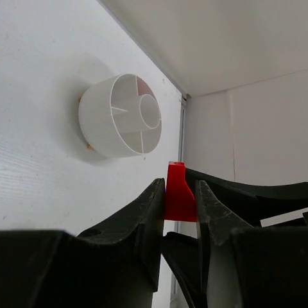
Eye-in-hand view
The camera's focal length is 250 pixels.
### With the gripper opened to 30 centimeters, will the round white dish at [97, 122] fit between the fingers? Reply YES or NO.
YES

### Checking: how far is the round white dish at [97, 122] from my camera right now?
40.7 centimeters

